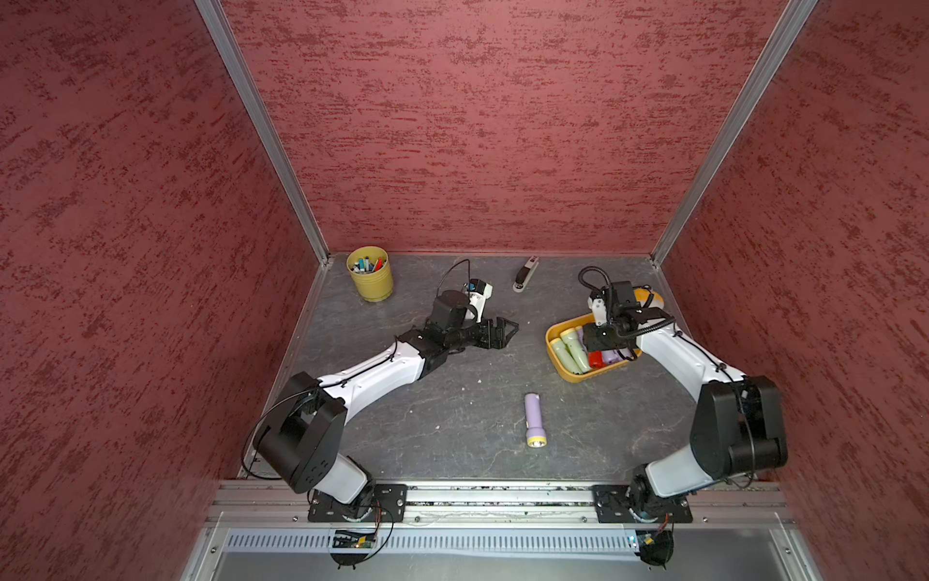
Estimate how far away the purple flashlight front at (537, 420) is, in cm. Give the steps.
Actual size ≈ 12.4 cm
Edges: (537, 393), (537, 447)
Size in pixels = 447 - 393 = 54 px
Focal length ≈ 350 px
Distance from the camera = focal length · actual size / size in pixels = 350 · 12.4 / 54 = 80.4 cm
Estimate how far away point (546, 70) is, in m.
0.803
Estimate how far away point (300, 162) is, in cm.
99.5
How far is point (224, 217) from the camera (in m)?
0.780
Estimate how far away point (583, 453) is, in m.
0.826
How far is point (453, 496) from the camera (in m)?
0.772
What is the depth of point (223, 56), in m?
0.768
